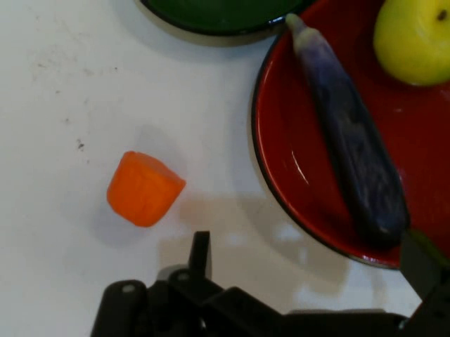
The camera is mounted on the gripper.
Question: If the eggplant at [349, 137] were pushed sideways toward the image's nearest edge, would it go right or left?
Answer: right

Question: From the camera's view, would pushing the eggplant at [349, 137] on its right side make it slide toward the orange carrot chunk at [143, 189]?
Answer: yes

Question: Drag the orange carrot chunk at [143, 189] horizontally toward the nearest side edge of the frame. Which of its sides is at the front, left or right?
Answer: left

